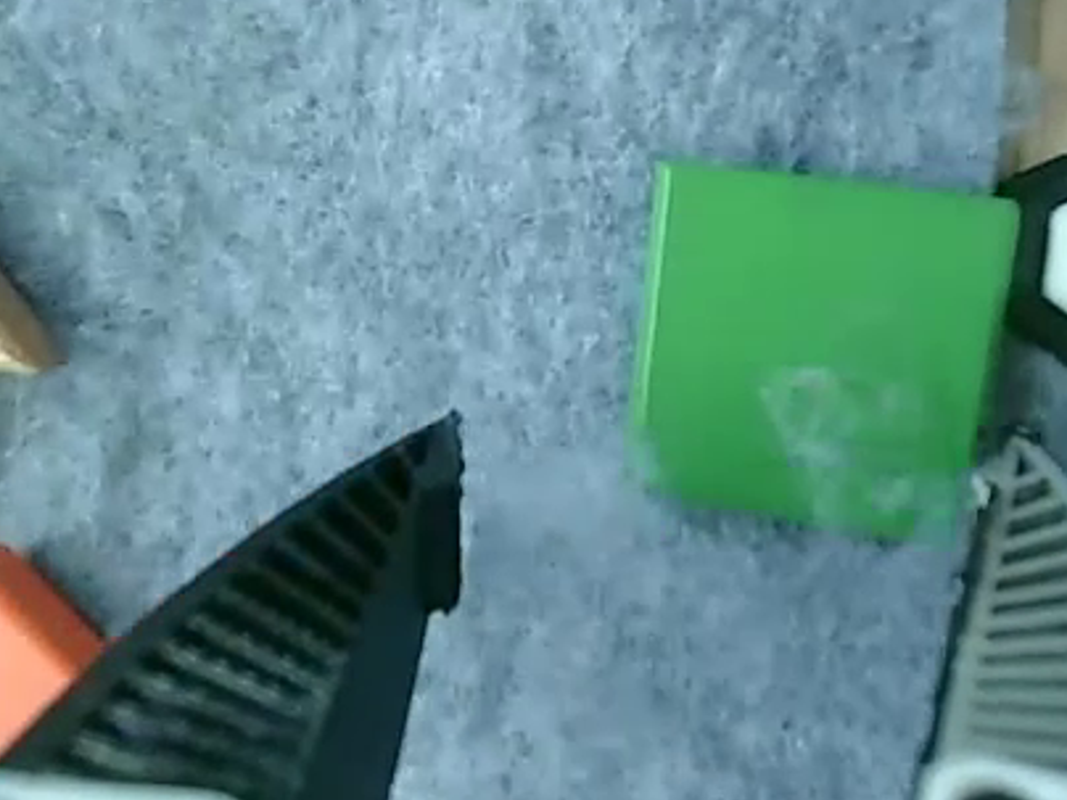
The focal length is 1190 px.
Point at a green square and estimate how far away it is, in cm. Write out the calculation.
Position in the image: (825, 344)
Endpoints: (642, 331), (994, 374)
Size in the image = √((994 - 642)² + (374 - 331)²) = 355 px
Real size ≈ 3.4 cm
Distance from the camera = focal length · real size / size in the image = 1190 · 3.4 / 355 = 11.4 cm
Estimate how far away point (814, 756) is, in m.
0.127
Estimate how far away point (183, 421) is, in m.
0.134
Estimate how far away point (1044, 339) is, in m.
0.115
